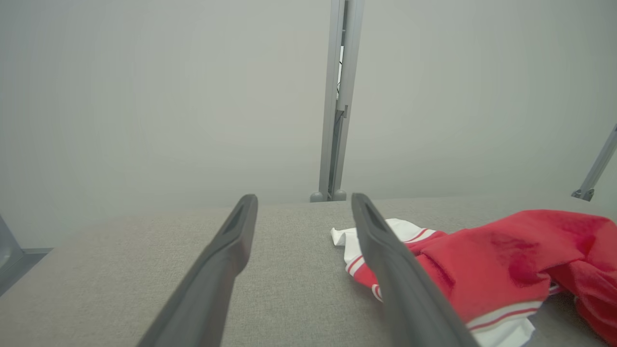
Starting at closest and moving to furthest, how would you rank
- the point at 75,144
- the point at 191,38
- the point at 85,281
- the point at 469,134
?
the point at 85,281, the point at 191,38, the point at 75,144, the point at 469,134

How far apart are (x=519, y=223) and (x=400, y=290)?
257 mm

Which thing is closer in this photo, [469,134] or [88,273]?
[88,273]

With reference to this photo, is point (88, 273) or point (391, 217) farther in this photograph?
point (391, 217)

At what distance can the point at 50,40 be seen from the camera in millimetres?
481

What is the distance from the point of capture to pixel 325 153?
69.8 centimetres

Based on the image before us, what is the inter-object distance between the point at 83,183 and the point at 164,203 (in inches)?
8.55

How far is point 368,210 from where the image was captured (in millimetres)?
95

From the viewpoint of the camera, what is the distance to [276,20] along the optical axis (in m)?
0.529

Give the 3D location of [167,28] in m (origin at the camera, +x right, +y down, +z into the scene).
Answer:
(-0.312, -0.350, 0.507)

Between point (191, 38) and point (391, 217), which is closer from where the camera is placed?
point (391, 217)

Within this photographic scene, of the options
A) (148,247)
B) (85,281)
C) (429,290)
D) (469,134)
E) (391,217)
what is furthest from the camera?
(469,134)

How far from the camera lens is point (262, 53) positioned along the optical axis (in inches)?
21.90

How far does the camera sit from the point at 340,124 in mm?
671

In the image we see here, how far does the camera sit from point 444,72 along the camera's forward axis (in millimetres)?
630

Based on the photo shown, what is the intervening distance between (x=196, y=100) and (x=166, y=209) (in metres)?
0.344

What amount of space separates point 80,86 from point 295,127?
0.525 meters

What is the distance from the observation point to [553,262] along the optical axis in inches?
7.70

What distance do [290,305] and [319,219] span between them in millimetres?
171

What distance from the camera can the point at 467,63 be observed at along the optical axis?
625 millimetres

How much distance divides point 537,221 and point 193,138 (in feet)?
2.270

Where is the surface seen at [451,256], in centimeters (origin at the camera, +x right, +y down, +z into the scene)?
(12.7, 6.3, 20.6)

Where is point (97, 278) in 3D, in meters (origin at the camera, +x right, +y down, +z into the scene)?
(-0.251, 0.111, 0.270)
